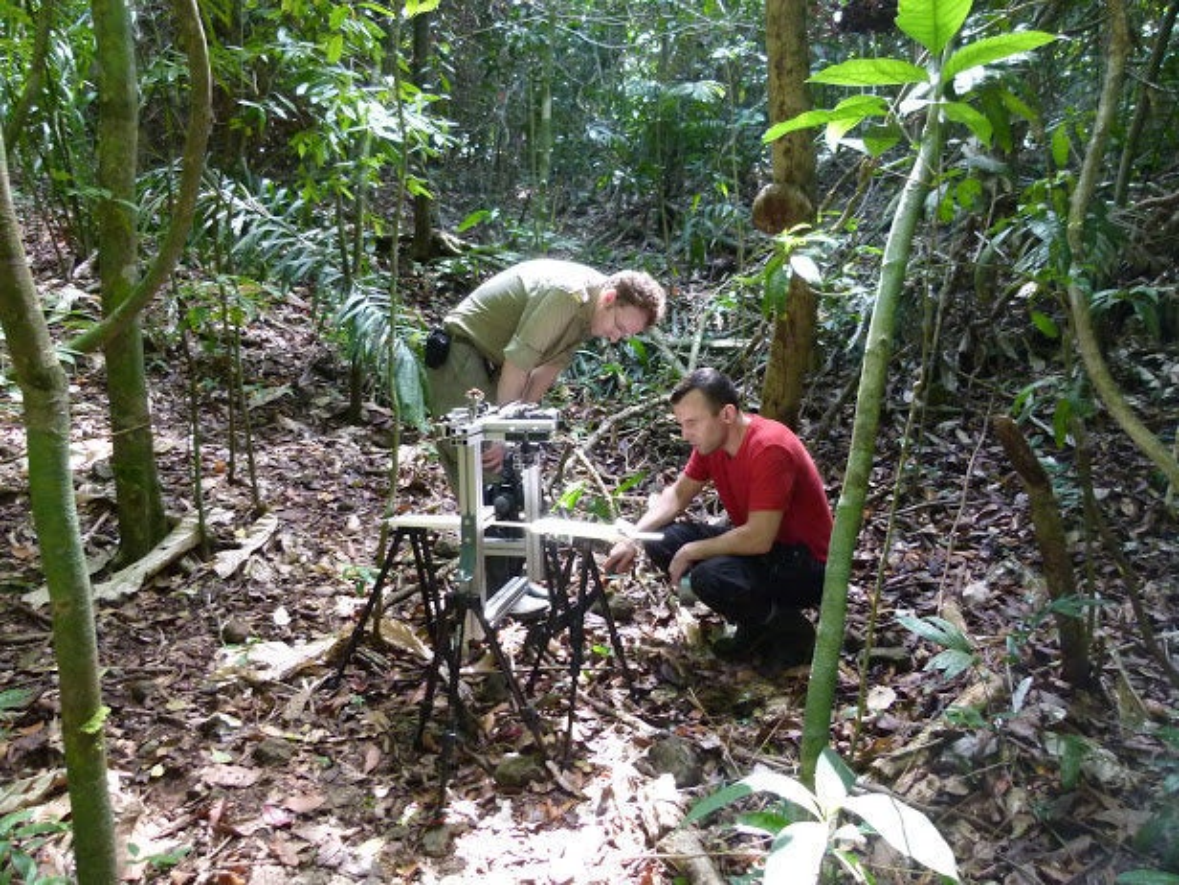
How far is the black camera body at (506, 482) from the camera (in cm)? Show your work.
Edge pixels: (508, 452), (513, 521)
True size ≈ 25.0 cm
Size in pixels = √((513 − 508)² + (521 − 452)²) = 69 px
Focal length ≈ 910 px
Depth = focal length × true size ÷ size in pixels = 910 × 25.0 ÷ 69 = 329.7 cm
